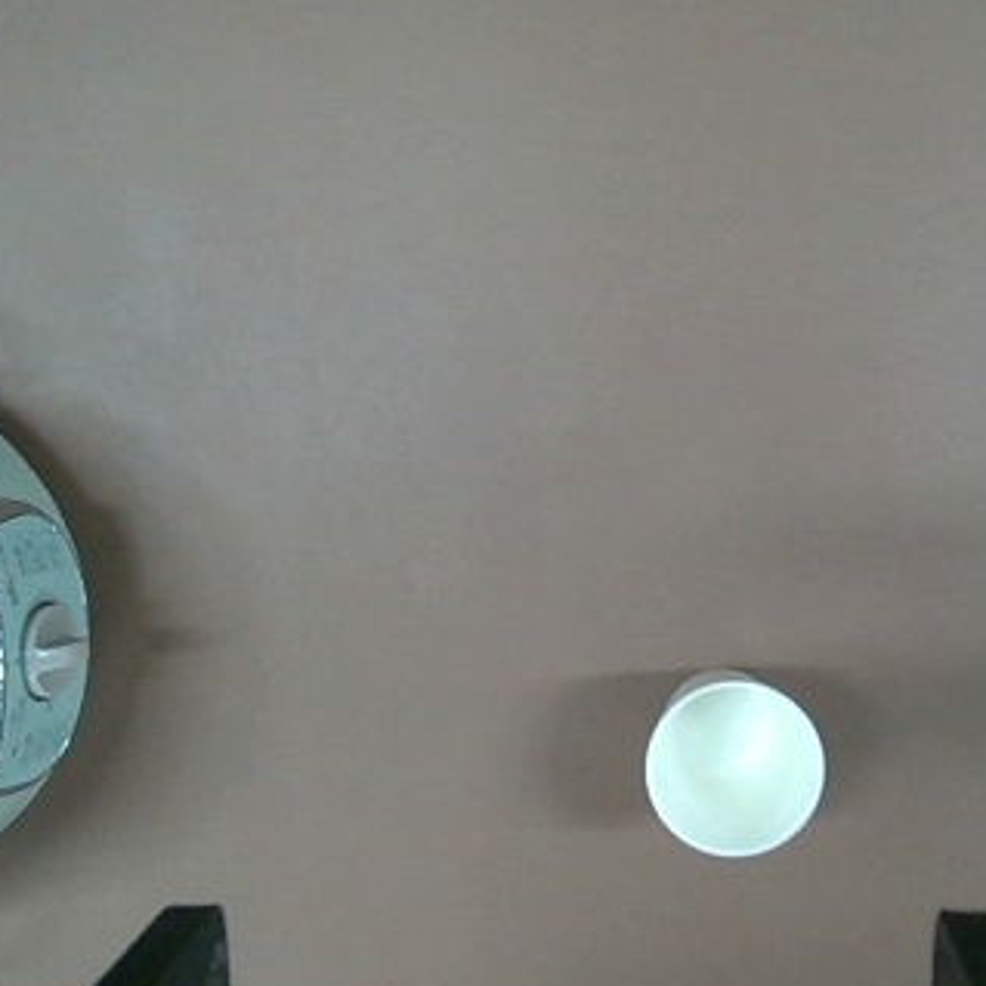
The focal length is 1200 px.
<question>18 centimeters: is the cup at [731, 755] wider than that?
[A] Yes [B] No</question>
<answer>[B] No</answer>
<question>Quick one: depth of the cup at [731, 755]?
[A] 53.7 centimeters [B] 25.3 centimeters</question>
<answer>[A] 53.7 centimeters</answer>
